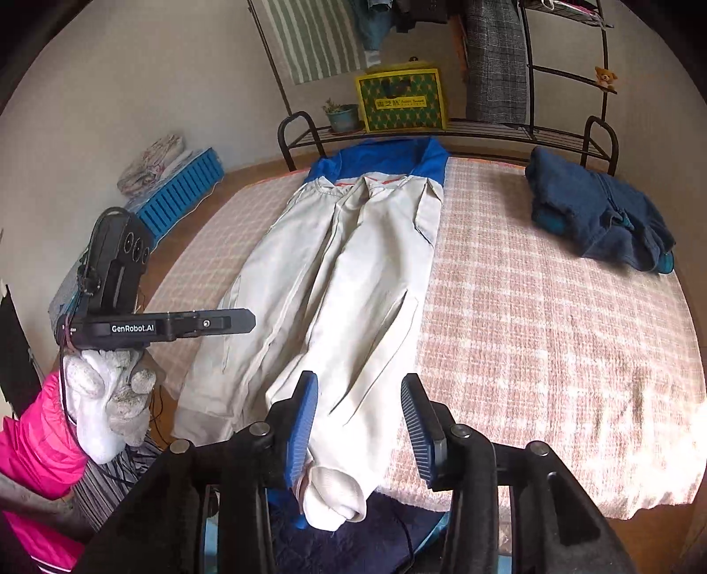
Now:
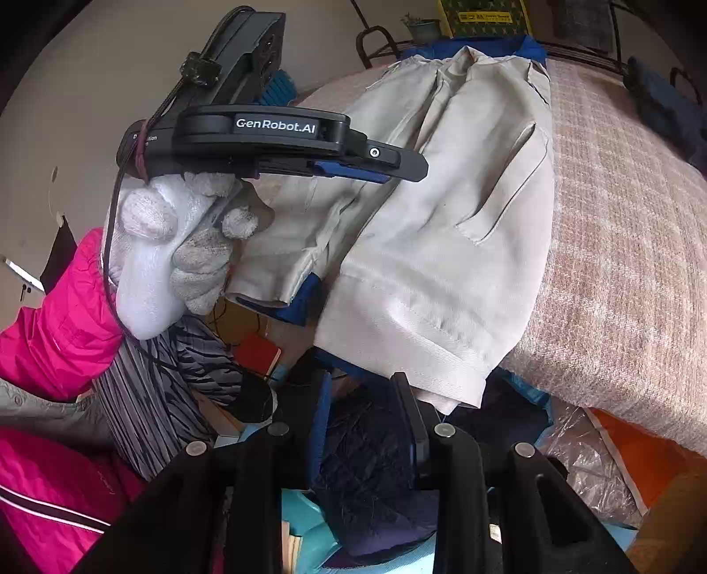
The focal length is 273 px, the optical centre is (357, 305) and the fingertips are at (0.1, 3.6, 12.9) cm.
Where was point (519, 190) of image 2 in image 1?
[378, 378]
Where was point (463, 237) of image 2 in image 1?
[333, 421]
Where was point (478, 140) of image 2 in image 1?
[356, 310]
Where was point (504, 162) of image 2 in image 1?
[372, 344]
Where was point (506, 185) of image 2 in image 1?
[368, 372]
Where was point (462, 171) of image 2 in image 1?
[340, 349]
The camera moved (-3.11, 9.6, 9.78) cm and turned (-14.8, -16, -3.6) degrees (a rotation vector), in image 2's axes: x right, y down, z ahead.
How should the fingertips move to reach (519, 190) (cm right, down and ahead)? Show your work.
Match in image 1: (378, 378)
Lens distortion: too large to triangulate
Depth ≈ 17.9 cm
Right of the camera ≈ 13.2 cm
Down from the camera ≈ -9.3 cm
Offset = (right, down, depth) - fingertips = (13.2, -9.3, 17.9) - (0.1, 3.6, 12.9) = (13.1, -12.9, 5.0) cm
Between the fingers? no
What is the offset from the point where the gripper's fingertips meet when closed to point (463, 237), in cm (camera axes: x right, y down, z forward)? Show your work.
Match in image 1: (333, 421)
Lens distortion: too large to triangulate
Depth ≈ 18.4 cm
Right of the camera ≈ 7.7 cm
Down from the camera ≈ -4.9 cm
Offset = (right, down, depth) - fingertips = (7.7, -4.9, 18.4) - (0.1, 3.6, 12.9) = (7.6, -8.5, 5.5) cm
Between the fingers? no
